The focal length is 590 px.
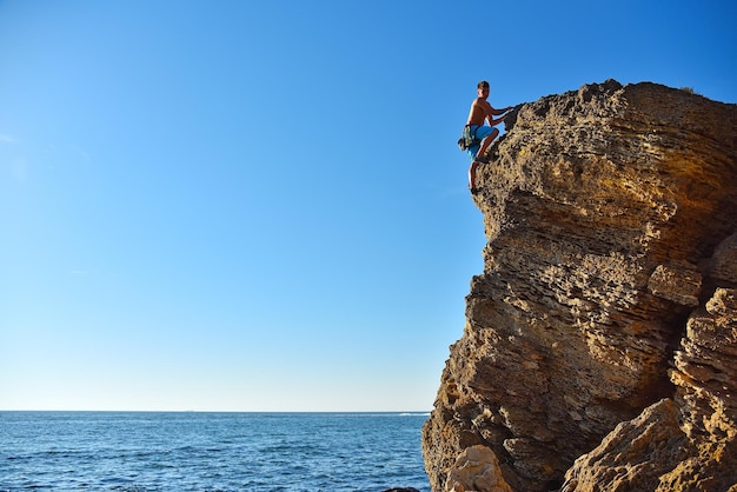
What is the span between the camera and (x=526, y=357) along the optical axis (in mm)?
13953

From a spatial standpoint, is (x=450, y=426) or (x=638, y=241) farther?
(x=450, y=426)

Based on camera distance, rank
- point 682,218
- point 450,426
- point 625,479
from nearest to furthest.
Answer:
point 625,479 → point 682,218 → point 450,426

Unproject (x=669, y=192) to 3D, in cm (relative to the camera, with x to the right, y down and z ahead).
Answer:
(648, -115, 1266)

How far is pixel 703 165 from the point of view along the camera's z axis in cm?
1269

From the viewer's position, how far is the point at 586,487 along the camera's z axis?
11.2 m

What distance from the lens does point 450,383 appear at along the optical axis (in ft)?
54.7

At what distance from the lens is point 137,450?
55625 mm

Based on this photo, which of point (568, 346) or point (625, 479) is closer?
point (625, 479)

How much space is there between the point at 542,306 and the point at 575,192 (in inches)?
111

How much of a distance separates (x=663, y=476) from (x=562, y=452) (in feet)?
10.7

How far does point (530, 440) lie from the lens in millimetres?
14008

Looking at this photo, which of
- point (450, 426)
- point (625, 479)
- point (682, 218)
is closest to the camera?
point (625, 479)

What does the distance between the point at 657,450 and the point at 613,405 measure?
1.76m

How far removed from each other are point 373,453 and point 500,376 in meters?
38.5

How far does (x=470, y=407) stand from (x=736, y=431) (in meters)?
6.54

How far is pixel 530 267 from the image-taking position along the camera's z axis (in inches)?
565

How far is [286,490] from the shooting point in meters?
29.0

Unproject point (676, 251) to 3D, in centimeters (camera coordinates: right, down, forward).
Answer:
(673, 12, 1284)

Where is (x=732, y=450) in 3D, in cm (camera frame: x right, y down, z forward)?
(646, 362, 1042)

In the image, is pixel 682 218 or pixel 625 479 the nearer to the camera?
pixel 625 479

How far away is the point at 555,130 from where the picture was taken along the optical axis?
571 inches

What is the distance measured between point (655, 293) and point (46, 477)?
35578 mm
